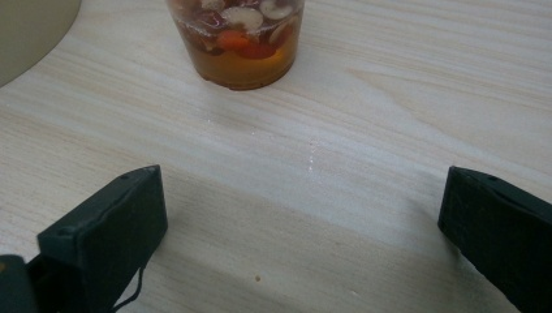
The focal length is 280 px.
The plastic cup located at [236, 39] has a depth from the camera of 9.9 cm.
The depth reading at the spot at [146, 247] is 7.3 cm.
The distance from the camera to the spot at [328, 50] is 13.5 cm.
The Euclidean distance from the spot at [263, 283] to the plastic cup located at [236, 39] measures 8.2 cm.
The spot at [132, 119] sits 11.8 cm from the camera.
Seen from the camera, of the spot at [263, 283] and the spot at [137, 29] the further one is the spot at [137, 29].
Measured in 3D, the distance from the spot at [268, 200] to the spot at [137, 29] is 11.3 cm.
